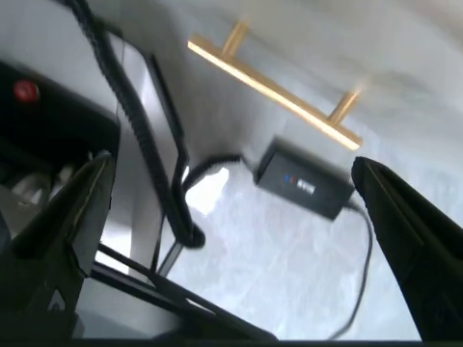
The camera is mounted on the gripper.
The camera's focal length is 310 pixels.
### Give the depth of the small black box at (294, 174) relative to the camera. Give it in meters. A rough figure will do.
0.69 meters

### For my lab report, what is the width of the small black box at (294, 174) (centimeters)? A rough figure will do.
11 centimeters

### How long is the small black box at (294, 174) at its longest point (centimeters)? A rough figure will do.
22 centimeters

